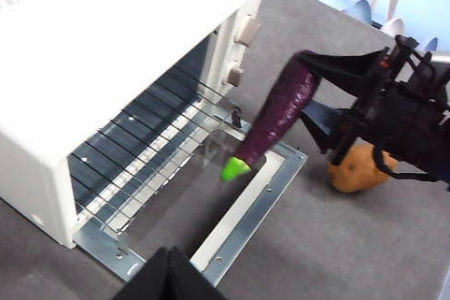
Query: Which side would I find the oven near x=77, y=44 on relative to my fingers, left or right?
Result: Left for the oven near x=77, y=44.
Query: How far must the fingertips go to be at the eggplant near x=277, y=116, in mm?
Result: Around 370 mm, I'd say.
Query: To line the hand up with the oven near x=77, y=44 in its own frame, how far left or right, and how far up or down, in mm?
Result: The gripper should go 90 mm left and 46 mm up.
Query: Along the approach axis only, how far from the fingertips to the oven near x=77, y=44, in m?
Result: That'd be 0.336 m.
